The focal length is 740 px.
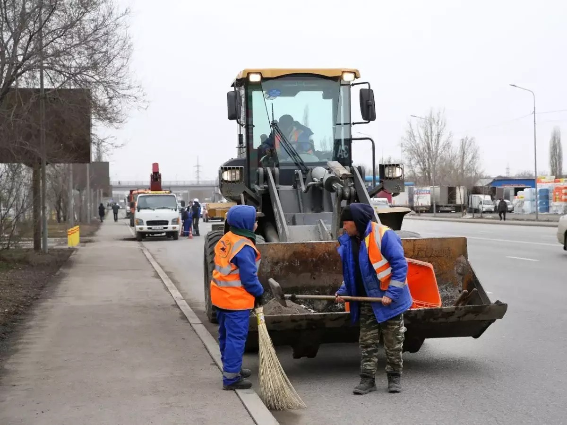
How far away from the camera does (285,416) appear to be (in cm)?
585

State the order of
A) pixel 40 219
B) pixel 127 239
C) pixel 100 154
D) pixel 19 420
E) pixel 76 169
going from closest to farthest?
pixel 19 420
pixel 40 219
pixel 100 154
pixel 127 239
pixel 76 169

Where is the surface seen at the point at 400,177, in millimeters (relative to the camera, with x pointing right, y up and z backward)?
(1629, 492, -10297)

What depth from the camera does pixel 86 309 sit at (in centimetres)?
1126

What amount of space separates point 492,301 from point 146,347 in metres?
5.56

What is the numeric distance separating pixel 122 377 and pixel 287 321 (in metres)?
1.61

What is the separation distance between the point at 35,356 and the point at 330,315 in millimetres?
3237

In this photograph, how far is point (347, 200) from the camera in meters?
9.26

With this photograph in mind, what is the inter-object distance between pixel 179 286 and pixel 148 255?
845 cm

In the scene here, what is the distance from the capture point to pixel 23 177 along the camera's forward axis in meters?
20.0

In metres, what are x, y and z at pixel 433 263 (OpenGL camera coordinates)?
(1.60, -0.54, -7.89)

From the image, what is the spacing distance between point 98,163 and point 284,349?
162 ft

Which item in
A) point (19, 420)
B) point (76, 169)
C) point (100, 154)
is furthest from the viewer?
point (76, 169)

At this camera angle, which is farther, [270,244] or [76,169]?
[76,169]

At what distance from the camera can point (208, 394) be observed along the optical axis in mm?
6152

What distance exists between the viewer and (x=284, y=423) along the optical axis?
5637 millimetres

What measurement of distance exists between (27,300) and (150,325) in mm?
3706

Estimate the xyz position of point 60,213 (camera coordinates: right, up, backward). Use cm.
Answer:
(-1750, -11, -5828)

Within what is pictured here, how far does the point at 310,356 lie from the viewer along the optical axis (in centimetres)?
723

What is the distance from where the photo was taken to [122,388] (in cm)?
639

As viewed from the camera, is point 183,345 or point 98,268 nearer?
point 183,345

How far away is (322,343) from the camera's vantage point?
770 cm

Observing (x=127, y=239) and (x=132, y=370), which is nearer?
(x=132, y=370)
